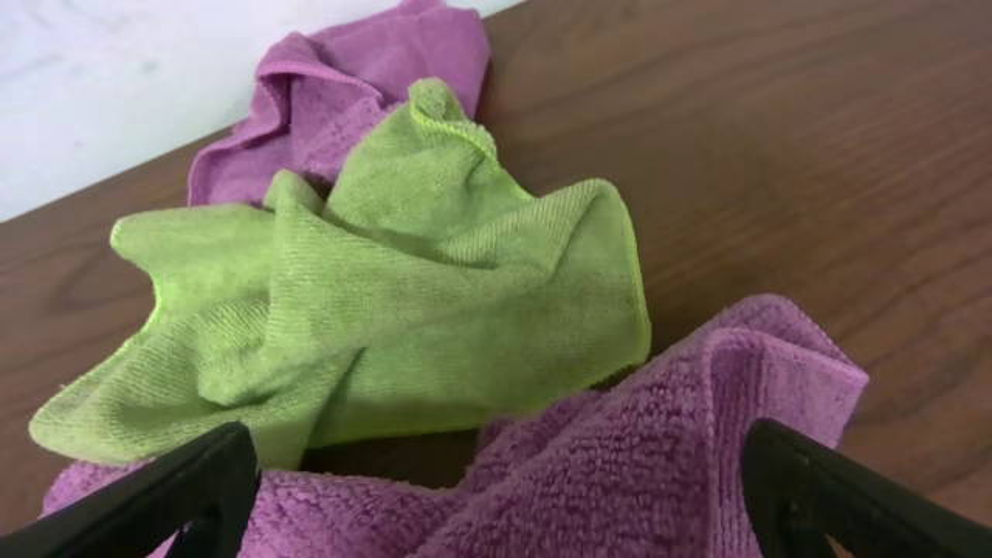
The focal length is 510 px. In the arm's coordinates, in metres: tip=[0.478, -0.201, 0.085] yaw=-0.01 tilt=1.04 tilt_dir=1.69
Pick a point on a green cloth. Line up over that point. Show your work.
Green cloth: pixel (419, 295)
Spot straight below the gripper: (549, 530)
Error right in the image ≈ -0.039 m
Error up in the image ≈ 0.072 m
Image right, in the arm's axes = (cos(yaw), sin(yaw)) = (cos(-0.01), sin(-0.01)) = (1.000, -0.010)
Image up, in the arm's axes = (-sin(yaw), cos(yaw)) = (0.010, 1.000)
Move = error right * image right + error up * image up = -0.039 * (1.000, -0.010) + 0.072 * (0.010, 1.000) = (-0.038, 0.072) m
New position = tip + move = (0.478, -0.201) + (-0.038, 0.072) = (0.440, -0.129) m
Length of the move = sqrt((-0.038)^2 + 0.072^2) = 0.081 m
Lined up already (within 0.02 m)? 0.081 >= 0.02, so no
